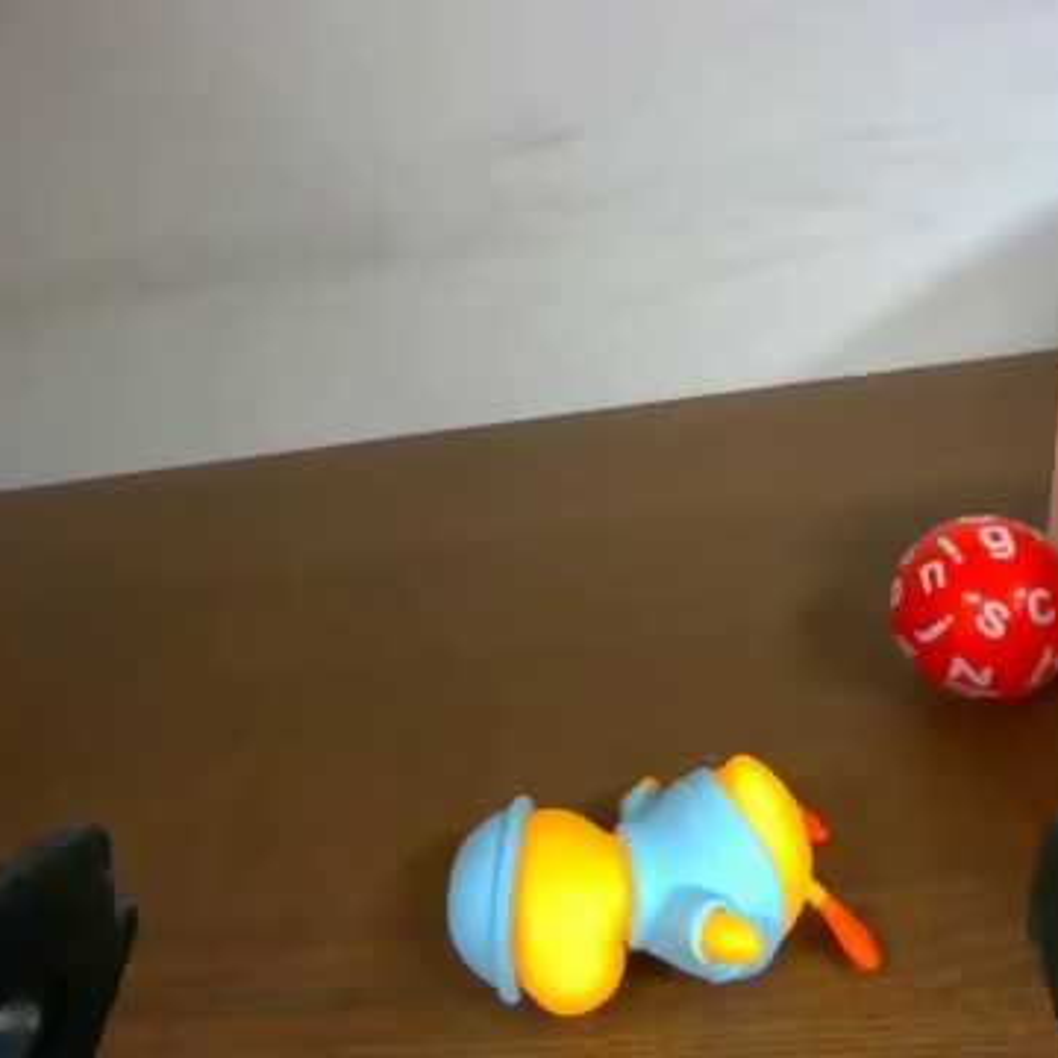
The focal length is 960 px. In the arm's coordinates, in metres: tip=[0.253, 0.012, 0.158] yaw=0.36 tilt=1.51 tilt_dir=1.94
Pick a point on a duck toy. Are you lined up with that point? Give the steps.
Duck toy: pixel (686, 886)
Where the gripper would land if it went straight down: below the picture
Offset right in the picture: about 0.007 m
Offset up in the picture: about 0.104 m
Picture right, in the arm's axes = (cos(yaw), sin(yaw)) = (cos(0.36), sin(0.36)) = (0.936, 0.352)
Picture up, in the arm's axes = (-sin(yaw), cos(yaw)) = (-0.352, 0.936)
Move = offset right * picture right + offset up * picture up = 0.007 * (0.936, 0.352) + 0.104 * (-0.352, 0.936) = (-0.030, 0.100) m
Target = tip + move = (0.253, 0.012) + (-0.030, 0.100) = (0.223, 0.112) m
Distance to move = sqrt((-0.030)^2 + 0.100^2) = 0.104 m
Lined up (within 0.02 m)? 0.104 >= 0.02, so no
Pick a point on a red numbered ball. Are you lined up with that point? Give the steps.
Red numbered ball: pixel (985, 589)
Where the gripper would land if it went straight down: below the picture
Offset right in the picture: about 0.116 m
Offset up in the picture: about 0.201 m
Picture right, in the arm's axes = (cos(yaw), sin(yaw)) = (cos(0.36), sin(0.36)) = (0.936, 0.352)
Picture up, in the arm's axes = (-sin(yaw), cos(yaw)) = (-0.352, 0.936)
Move = offset right * picture right + offset up * picture up = 0.116 * (0.936, 0.352) + 0.201 * (-0.352, 0.936) = (0.038, 0.229) m
Target = tip + move = (0.253, 0.012) + (0.038, 0.229) = (0.291, 0.241) m
Distance to move = sqrt(0.038^2 + 0.229^2) = 0.232 m
Lined up (within 0.02 m)? 0.232 >= 0.02, so no
